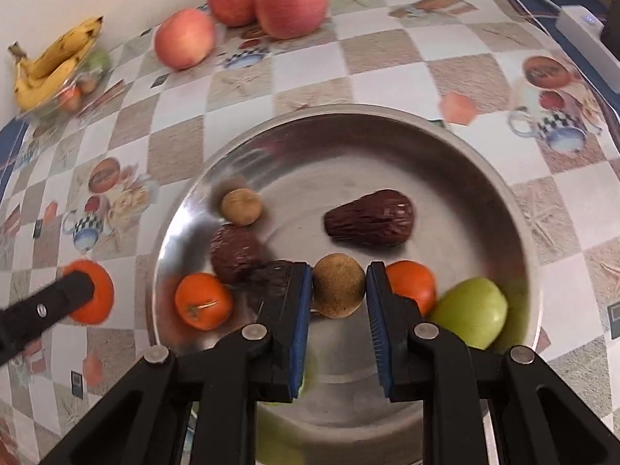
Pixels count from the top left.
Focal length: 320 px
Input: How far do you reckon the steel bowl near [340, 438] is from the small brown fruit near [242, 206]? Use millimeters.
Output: ~159mm
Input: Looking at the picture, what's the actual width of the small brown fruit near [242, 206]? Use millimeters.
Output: ~26mm
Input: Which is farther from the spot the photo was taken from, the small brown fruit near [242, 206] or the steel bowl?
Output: the small brown fruit
